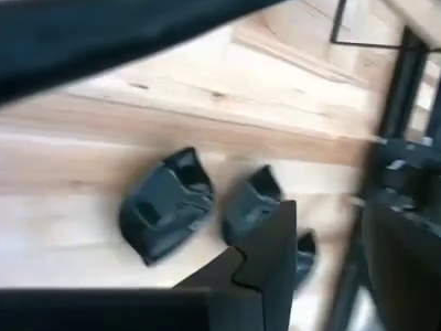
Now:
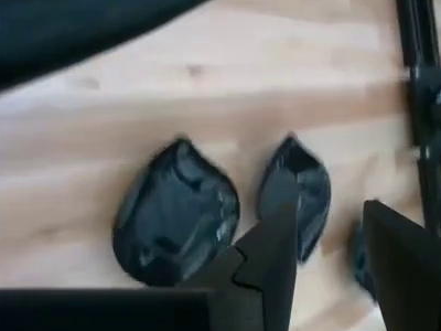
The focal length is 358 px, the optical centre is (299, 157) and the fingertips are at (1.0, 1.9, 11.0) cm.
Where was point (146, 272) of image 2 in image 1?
[134, 236]
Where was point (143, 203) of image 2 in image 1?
[148, 185]
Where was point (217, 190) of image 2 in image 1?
[203, 191]
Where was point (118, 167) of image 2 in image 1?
[138, 153]
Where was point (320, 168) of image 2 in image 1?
[279, 193]
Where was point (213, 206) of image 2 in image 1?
[196, 203]
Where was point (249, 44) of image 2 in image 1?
[264, 84]
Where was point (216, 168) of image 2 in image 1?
[206, 174]
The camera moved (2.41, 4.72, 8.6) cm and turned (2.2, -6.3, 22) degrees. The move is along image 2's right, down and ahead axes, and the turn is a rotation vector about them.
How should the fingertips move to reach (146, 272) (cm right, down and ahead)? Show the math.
In image 1: (134, 236)
Lens distortion: small
Without the rotation = (134, 236) rotated by (-2.2, 6.3, -22) degrees = (219, 294)
Shift in x = 219 - 146 = 73 px
Pixels from centre = 219 - 299 = -80 px
Depth = (focal length * move right - pixels from centre * move ahead) / shift = (358 * 2.41 - (-80) * 8.6) / 73 = (862.78 - (-688)) / 73 = 1550.78 / 73 = 21.2 cm
Right of the camera = (x - centre x) * depth / focal length = (146 - 299) * 21.2 / 358 = -9.1 cm
Down from the camera = (y - centre y) * depth / focal length = (272 - 157) * 21.2 / 358 = 6.8 cm
From the fingertips = (right, down, depth) - fingertips = (-9.1, 6.8, 21.2) - (1.0, 1.9, 11.0) = (-10.1, 4.9, 10.2) cm
Is that point where the fingertips would close? no
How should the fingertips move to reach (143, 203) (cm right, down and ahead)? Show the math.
In image 1: (148, 185)
Lens distortion: small
Without the rotation = (148, 185) rotated by (-2.2, 6.3, -22) degrees = (214, 243)
Shift in x = 214 - 143 = 71 px
Pixels from centre = 214 - 299 = -85 px
Depth = (focal length * move right - pixels from centre * move ahead) / shift = (358 * 2.41 - (-85) * 8.6) / 71 = (862.78 - (-731)) / 71 = 1593.78 / 71 = 22.4 cm
Right of the camera = (x - centre x) * depth / focal length = (143 - 299) * 22.4 / 358 = -9.8 cm
Down from the camera = (y - centre y) * depth / focal length = (203 - 157) * 22.4 / 358 = 2.9 cm
From the fingertips = (right, down, depth) - fingertips = (-9.8, 2.9, 22.4) - (1.0, 1.9, 11.0) = (-10.8, 1.0, 11.4) cm
Is that point where the fingertips would close? no
